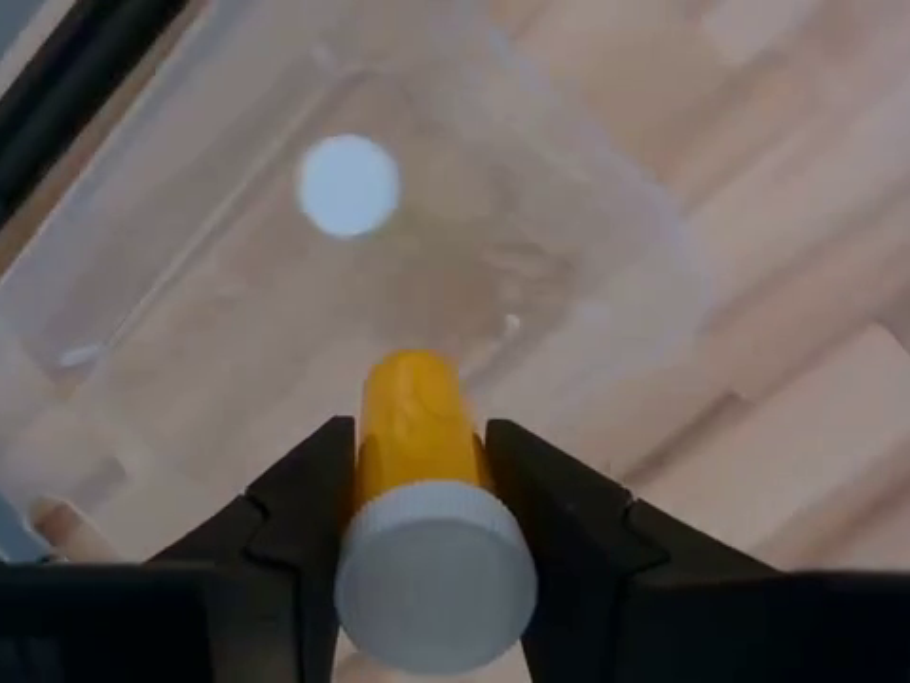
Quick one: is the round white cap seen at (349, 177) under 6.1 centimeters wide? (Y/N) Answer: Y
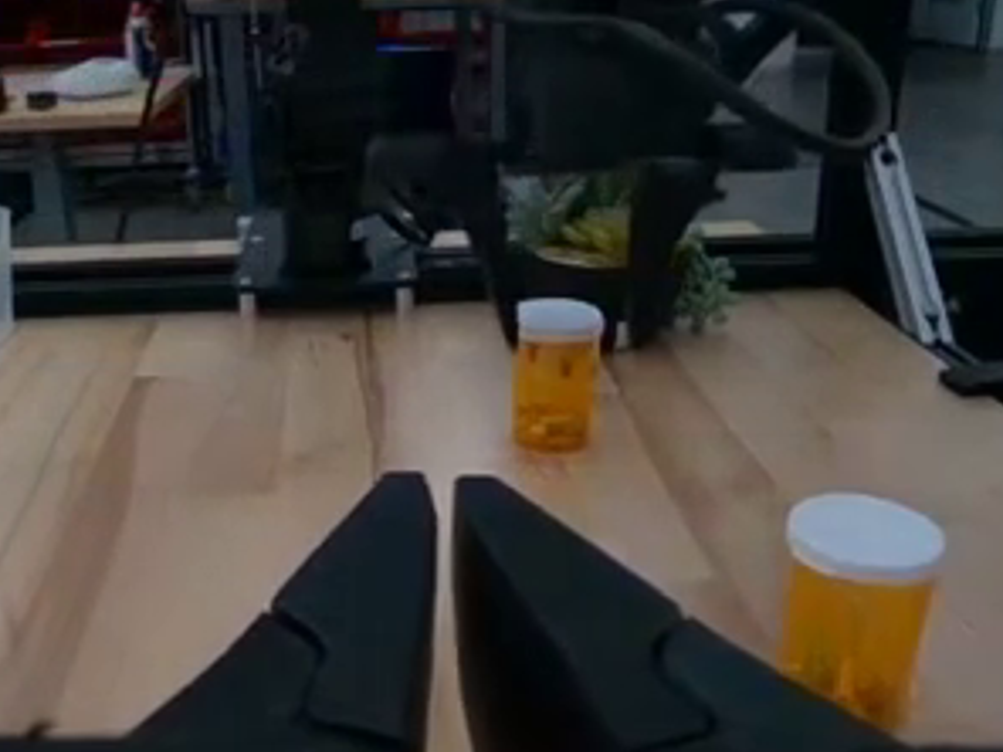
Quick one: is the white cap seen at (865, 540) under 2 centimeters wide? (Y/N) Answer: N
